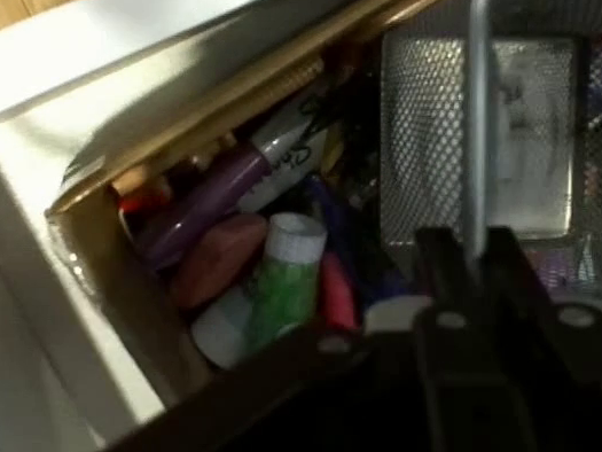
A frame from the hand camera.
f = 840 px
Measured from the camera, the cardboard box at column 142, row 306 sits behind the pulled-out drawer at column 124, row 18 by 6.4 cm.
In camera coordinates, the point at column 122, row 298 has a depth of 24.5 cm.
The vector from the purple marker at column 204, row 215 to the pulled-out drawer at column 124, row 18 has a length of 8.2 cm.
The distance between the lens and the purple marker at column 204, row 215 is 26.5 cm.
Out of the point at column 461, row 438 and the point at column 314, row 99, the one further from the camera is the point at column 314, row 99.
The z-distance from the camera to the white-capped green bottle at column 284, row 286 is 27.4 cm.
